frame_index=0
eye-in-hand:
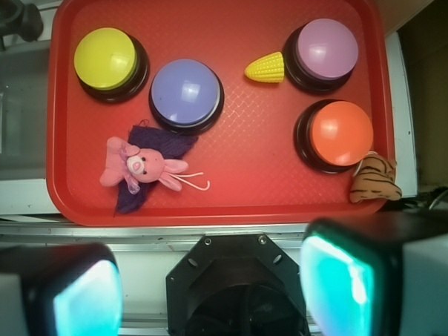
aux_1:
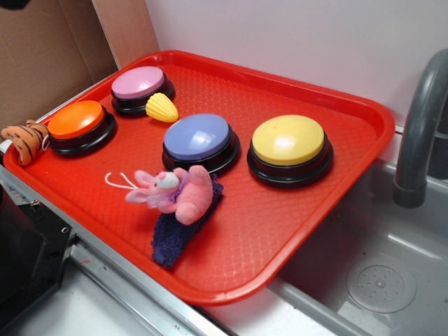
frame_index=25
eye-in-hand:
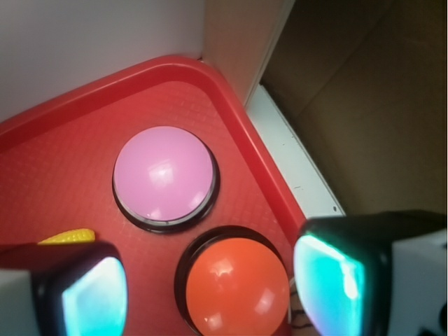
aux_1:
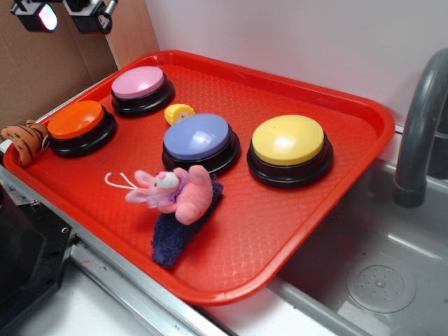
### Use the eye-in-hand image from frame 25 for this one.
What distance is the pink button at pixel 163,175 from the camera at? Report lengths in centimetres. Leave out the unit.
16.1

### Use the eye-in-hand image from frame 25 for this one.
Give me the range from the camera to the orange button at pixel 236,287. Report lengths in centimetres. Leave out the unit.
14.7

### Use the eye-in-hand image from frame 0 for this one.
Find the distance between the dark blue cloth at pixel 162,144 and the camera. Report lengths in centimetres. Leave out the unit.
27.7

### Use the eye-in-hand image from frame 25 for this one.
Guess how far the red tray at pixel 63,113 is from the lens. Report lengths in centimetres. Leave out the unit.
19.7

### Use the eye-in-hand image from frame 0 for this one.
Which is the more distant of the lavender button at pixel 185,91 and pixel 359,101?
pixel 359,101

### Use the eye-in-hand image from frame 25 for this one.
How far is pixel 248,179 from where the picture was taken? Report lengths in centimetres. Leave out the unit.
20.3

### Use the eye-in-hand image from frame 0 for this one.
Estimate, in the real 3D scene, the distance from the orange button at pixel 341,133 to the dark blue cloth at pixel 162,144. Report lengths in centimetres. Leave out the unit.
19.7

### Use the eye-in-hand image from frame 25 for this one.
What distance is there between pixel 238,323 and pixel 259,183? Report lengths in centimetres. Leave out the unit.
10.7

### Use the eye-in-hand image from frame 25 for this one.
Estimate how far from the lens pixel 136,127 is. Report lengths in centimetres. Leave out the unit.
20.7

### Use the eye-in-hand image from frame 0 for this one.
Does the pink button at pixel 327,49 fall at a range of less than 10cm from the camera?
No.

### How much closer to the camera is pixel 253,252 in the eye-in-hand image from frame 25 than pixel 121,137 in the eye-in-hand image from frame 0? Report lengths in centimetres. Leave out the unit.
13.1

